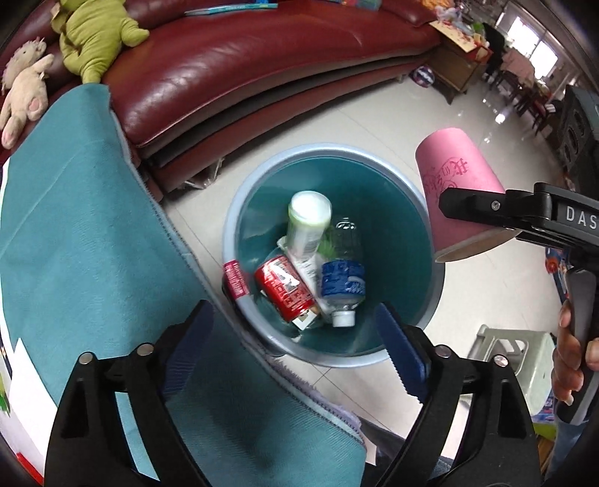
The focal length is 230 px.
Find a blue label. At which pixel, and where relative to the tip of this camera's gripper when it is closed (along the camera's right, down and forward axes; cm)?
[342,277], offset (6.6, 1.0, 16.8)

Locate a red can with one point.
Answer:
(286, 289)

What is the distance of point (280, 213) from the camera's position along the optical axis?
0.997 feet

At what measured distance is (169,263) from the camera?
146mm

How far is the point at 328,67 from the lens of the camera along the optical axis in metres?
0.525

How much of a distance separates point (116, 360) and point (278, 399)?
112 mm

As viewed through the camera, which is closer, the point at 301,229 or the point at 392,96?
the point at 301,229

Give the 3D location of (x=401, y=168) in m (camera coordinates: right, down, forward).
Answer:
(0.434, -0.301, 0.816)

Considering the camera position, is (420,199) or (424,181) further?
(420,199)

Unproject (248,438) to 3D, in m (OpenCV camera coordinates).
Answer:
(-0.026, 0.114, 0.097)

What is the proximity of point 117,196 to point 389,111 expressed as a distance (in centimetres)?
119.1

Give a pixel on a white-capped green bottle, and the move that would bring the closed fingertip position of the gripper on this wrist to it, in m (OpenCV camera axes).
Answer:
(309, 221), offset (0.021, -0.063, 0.158)

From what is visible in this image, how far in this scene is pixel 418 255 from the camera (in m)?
0.251

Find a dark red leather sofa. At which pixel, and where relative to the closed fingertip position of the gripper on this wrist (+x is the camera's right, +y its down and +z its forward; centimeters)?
[232, 71], offset (-12.4, -38.8, 23.3)

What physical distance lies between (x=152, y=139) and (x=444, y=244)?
18.21 inches

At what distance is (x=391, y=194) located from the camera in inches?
10.47

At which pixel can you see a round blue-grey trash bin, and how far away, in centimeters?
[391, 171], 24.6 centimeters

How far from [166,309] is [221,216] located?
57.4 cm

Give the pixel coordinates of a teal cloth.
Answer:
(86, 243)

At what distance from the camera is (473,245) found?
0.361 ft

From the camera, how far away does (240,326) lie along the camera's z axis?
0.168 metres

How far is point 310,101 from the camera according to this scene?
2.101 ft

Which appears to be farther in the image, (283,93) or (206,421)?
(283,93)
